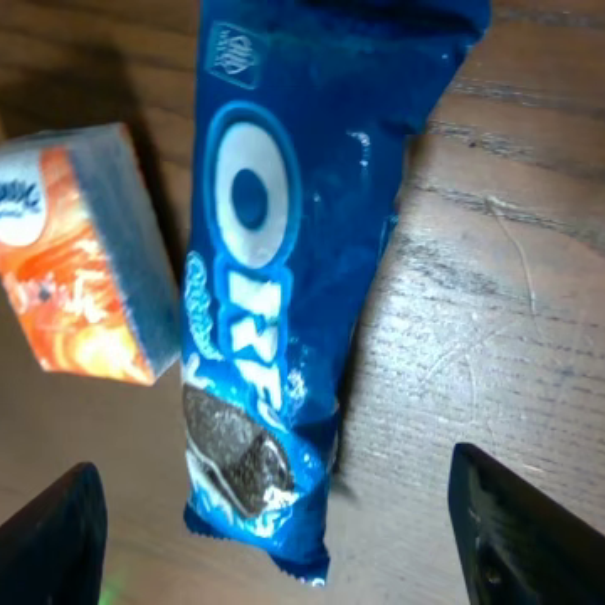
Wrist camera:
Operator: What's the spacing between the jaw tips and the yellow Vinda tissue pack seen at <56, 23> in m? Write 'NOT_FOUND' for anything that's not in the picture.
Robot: NOT_FOUND
